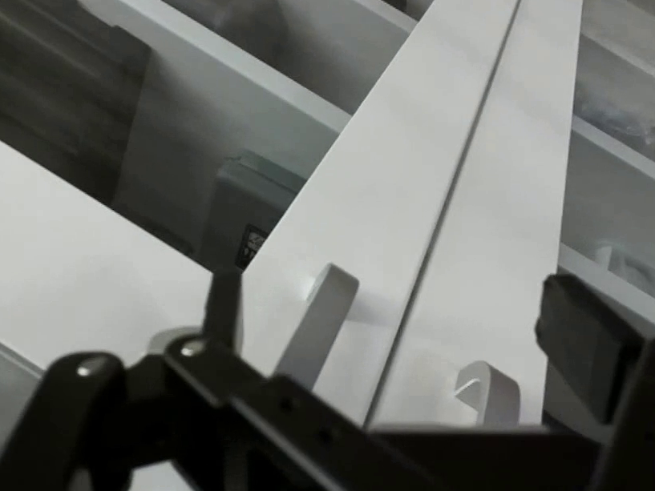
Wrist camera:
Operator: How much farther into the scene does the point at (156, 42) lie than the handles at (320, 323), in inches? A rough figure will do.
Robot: Approximately 8 in.
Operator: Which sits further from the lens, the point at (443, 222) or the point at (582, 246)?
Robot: The point at (582, 246).
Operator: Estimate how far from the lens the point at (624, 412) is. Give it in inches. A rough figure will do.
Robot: Approximately 4 in.
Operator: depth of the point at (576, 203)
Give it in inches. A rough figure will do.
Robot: Approximately 24 in.
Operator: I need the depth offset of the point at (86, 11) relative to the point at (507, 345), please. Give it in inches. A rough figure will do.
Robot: Approximately 6 in.
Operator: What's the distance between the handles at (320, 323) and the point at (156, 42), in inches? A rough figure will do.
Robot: Approximately 12 in.
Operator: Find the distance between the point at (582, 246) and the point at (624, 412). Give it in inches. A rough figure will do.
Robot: Approximately 23 in.
